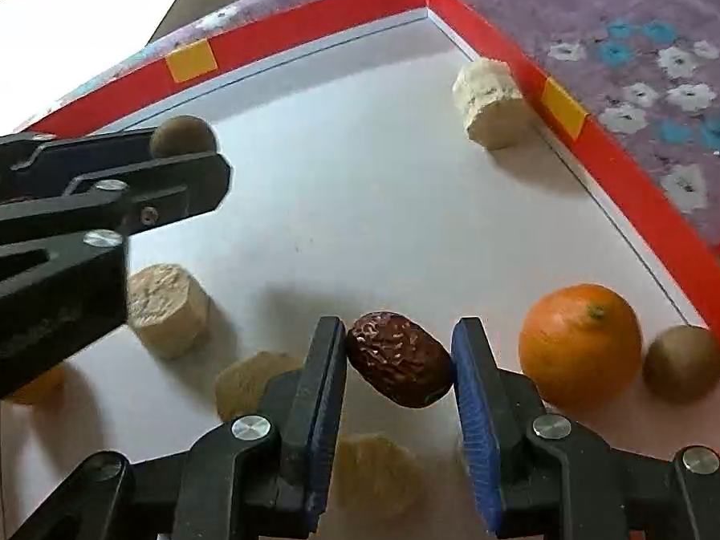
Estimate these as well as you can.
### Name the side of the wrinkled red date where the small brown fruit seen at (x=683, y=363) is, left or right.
right

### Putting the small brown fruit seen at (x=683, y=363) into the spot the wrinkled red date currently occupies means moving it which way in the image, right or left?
left

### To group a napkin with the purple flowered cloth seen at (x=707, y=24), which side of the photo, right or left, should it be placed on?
right

